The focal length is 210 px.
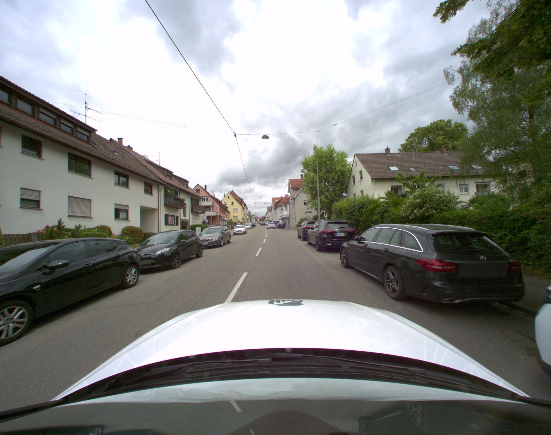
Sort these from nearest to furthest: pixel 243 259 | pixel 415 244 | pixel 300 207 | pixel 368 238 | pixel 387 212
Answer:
1. pixel 415 244
2. pixel 368 238
3. pixel 243 259
4. pixel 387 212
5. pixel 300 207

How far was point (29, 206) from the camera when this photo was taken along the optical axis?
11527 mm

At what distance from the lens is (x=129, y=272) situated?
231 inches

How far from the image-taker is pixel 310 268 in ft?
21.6

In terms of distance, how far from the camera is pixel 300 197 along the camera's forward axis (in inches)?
2007

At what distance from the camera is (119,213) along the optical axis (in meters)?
18.1

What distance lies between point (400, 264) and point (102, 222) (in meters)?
19.3

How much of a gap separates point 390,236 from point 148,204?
75.8 ft

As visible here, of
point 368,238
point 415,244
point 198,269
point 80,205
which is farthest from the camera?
point 80,205

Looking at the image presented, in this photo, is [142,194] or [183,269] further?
[142,194]

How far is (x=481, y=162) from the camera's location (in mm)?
18340

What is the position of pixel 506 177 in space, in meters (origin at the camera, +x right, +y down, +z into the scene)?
(20.89, -3.57, 18.45)

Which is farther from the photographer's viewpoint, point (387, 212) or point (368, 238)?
point (387, 212)

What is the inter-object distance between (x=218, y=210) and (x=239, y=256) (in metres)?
53.7

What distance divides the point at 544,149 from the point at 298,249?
2380 cm

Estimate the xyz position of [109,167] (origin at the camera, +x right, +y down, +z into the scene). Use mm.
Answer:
(-12791, -3793, 16991)

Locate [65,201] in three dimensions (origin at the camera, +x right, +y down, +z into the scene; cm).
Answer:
(-1264, -96, 1330)

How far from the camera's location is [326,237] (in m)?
9.98

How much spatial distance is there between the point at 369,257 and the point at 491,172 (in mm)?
21752

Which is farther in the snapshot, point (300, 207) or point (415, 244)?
point (300, 207)

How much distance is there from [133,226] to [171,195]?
21.9 feet

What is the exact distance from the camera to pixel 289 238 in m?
18.4

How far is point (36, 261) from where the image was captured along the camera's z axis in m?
3.76
